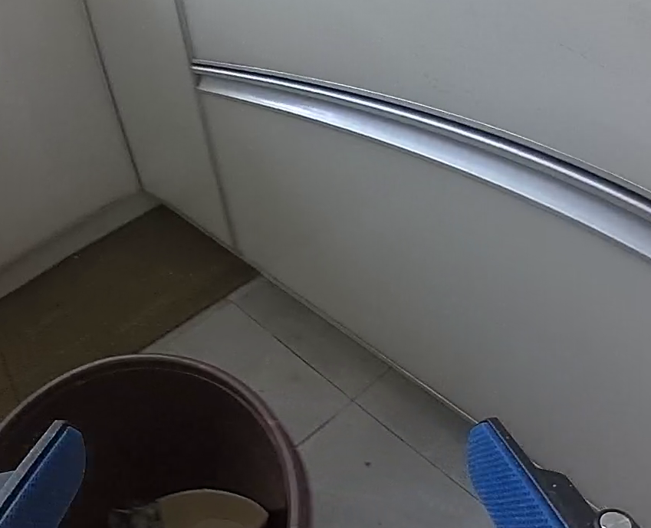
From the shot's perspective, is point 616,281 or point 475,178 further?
point 475,178

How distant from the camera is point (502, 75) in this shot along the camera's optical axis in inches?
10.90

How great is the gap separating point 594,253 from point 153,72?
2.124 feet

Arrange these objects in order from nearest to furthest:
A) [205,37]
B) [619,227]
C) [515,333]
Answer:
[619,227], [515,333], [205,37]

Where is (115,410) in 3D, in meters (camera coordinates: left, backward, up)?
(0.173, -0.352, -0.121)

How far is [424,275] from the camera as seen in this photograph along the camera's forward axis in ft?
1.443

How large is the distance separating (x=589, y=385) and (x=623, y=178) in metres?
0.179

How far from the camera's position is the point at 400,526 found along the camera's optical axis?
1.576 feet

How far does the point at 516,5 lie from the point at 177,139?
1.951 ft

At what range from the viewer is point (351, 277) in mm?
540

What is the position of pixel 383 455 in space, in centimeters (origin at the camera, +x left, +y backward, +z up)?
(-7.7, -55.7, -23.8)

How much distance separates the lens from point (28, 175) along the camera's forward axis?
79.0 cm

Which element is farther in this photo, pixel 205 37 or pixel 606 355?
pixel 205 37

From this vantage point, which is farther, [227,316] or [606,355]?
[227,316]

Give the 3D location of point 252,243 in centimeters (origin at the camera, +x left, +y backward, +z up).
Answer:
(10.8, -70.1, 3.1)

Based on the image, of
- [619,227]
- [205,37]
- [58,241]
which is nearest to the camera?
[619,227]

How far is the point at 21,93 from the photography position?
71.1cm

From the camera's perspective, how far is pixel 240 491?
42.7 centimetres

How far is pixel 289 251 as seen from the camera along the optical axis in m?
0.624

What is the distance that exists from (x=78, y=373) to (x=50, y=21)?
0.724m

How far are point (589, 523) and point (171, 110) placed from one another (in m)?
0.733

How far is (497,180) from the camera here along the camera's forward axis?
32.3 centimetres

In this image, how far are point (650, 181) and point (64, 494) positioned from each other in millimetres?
308
